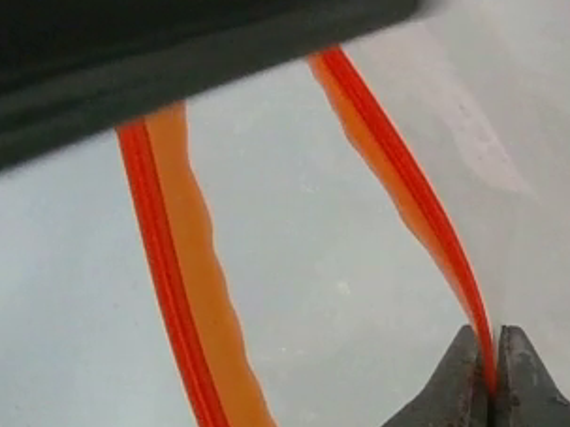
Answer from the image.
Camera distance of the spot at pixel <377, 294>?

34.7 centimeters.

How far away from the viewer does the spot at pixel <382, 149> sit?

37.5 centimeters.

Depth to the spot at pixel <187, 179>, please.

42.1 centimeters.

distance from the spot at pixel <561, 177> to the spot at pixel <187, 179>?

18.6 centimeters.

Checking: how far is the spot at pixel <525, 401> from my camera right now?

10.0 centimeters.

